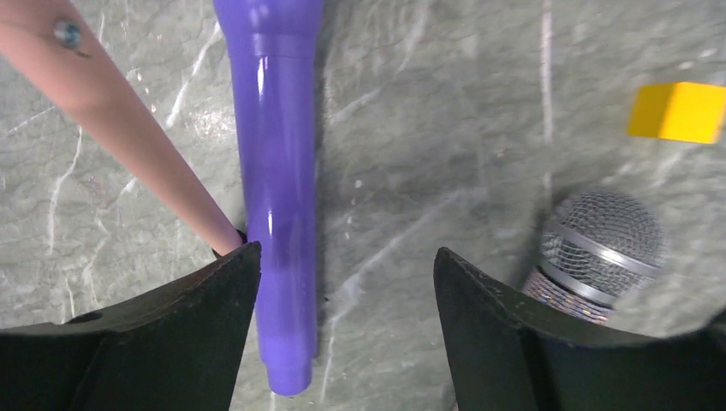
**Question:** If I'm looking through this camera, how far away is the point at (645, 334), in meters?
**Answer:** 0.221 meters

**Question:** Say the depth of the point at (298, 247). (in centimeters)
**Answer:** 17.6 centimeters

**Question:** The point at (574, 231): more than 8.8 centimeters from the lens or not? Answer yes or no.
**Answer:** yes

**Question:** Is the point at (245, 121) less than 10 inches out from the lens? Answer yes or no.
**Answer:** yes

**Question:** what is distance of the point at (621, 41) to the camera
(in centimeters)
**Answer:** 17.9 centimeters

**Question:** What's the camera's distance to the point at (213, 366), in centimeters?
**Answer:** 10.2 centimeters

